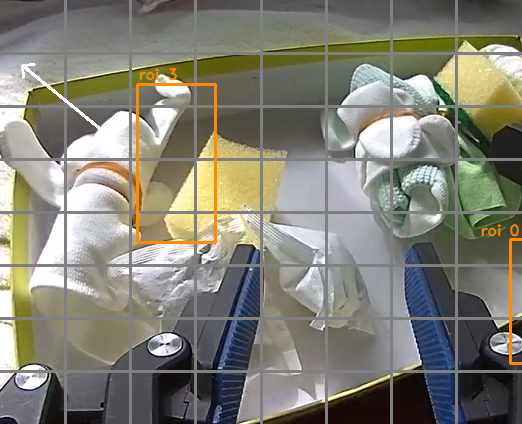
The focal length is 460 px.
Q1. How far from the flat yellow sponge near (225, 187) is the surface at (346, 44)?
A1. 0.105 m

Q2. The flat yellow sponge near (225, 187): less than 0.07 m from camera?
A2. nope

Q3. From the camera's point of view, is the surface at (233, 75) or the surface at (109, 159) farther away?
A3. the surface at (233, 75)

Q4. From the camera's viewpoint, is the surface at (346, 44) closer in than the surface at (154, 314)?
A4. nope

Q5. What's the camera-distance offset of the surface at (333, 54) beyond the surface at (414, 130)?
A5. 0.046 m

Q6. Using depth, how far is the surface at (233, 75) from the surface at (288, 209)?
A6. 0.068 m

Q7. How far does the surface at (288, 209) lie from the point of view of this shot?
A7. 0.192 m

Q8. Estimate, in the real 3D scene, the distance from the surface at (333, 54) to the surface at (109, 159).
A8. 0.120 m

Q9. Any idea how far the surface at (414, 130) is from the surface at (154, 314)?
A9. 0.116 m

